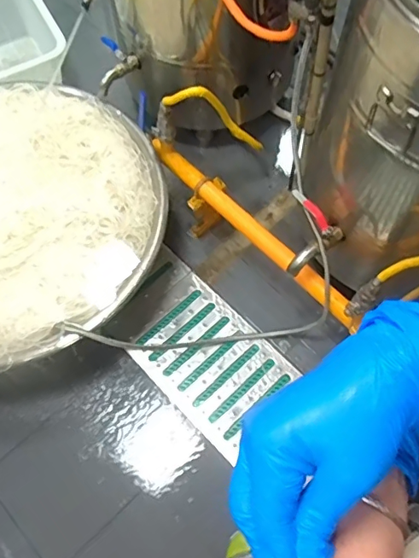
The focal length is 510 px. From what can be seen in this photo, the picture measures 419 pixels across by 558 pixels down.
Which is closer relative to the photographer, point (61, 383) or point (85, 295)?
point (85, 295)

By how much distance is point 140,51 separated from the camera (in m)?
1.437

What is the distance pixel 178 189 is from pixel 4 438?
0.841m

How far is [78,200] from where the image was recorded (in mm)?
1316

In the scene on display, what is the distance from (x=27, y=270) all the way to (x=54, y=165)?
32.2cm

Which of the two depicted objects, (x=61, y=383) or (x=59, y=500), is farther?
(x=61, y=383)

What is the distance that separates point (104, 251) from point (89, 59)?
3.044 ft

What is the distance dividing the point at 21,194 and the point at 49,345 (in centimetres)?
41.0

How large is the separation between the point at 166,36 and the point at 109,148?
32.8 cm

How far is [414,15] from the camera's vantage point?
75.3cm

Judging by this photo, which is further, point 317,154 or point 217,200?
point 217,200

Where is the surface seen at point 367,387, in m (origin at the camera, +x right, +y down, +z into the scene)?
(0.071, 0.049, 0.228)

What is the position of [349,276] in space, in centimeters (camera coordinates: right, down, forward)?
(34.9, -0.4, 127.3)

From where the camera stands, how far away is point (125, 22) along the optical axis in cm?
140.6

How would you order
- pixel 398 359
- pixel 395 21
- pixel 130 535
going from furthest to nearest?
pixel 130 535, pixel 395 21, pixel 398 359

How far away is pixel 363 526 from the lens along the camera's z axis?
0.879 ft

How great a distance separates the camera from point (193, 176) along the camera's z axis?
55.38 inches

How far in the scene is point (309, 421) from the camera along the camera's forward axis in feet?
0.752

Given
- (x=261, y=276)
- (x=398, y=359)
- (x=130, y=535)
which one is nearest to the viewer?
(x=398, y=359)

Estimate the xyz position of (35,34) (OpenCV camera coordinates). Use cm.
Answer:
(-61.1, -85.3, 182.5)

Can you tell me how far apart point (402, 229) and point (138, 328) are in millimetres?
718

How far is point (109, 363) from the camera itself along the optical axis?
4.393 ft

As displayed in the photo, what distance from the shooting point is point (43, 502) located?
3.933 feet
